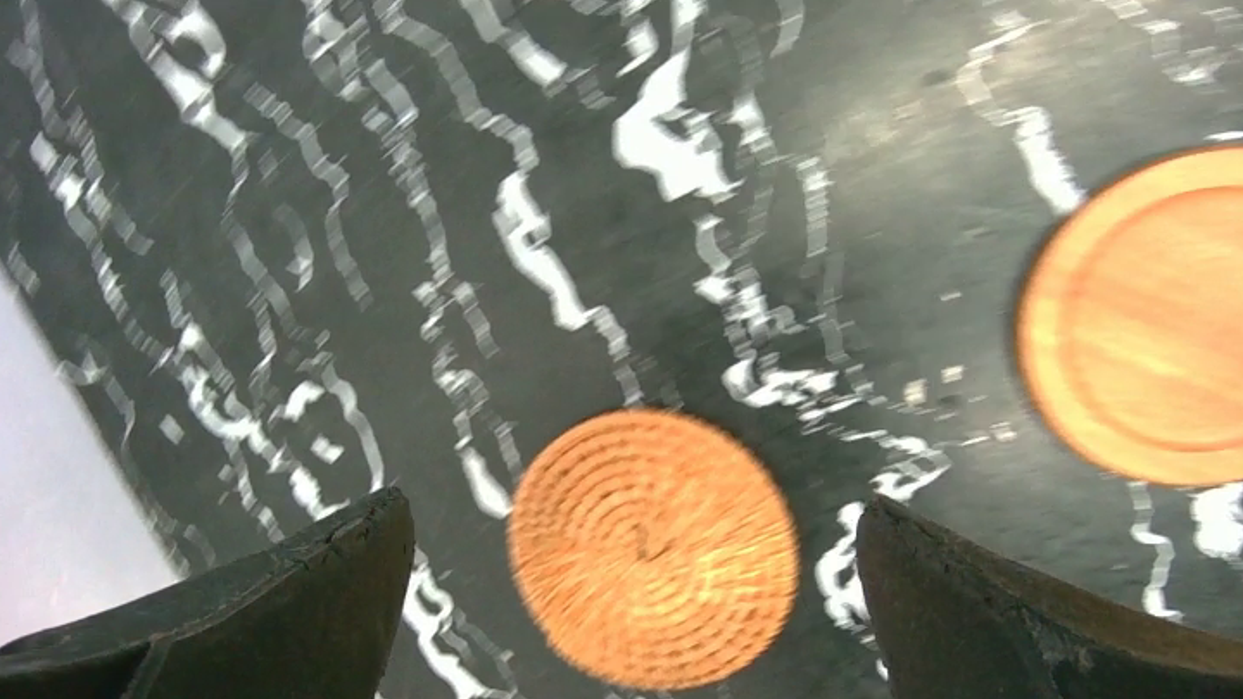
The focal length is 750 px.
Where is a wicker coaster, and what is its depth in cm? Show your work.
Pixel: (655, 560)
Edges: (589, 422), (718, 679)
Apparent span = √((718 - 589)² + (679 - 422)²) = 288 px
Actual span ≈ 9.7 cm
Distance from the camera = focal length × actual span / apparent span = 750 × 9.7 / 288 = 25.3 cm
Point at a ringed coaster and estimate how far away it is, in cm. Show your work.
Pixel: (1204, 306)
Edges: (1203, 151), (1203, 484)
Apparent span = 484 - 151 = 333 px
Actual span ≈ 8.8 cm
Distance from the camera = focal length × actual span / apparent span = 750 × 8.8 / 333 = 19.8 cm
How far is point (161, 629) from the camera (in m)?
0.08
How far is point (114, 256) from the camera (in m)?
0.28
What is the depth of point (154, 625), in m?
0.08
